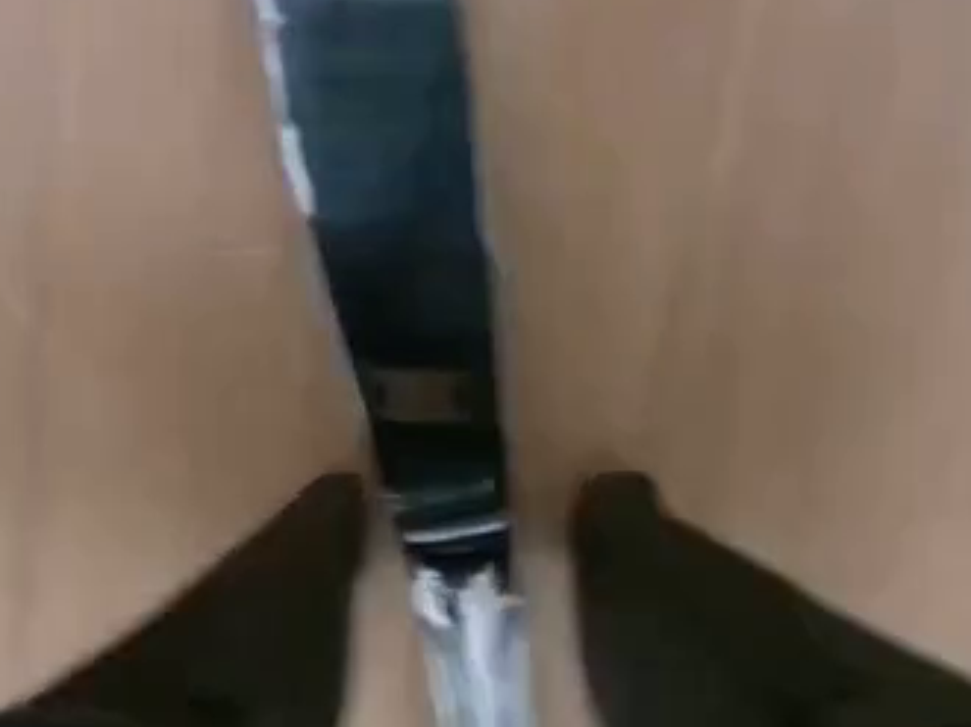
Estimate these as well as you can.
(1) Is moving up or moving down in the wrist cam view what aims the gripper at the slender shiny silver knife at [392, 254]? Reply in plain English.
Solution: It has to go up to point at the slender shiny silver knife at [392, 254].
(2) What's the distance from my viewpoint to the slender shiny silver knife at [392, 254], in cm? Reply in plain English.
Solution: Its depth is about 7 cm.
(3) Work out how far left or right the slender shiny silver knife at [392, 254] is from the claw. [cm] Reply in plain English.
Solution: Maybe 1 cm to the left.
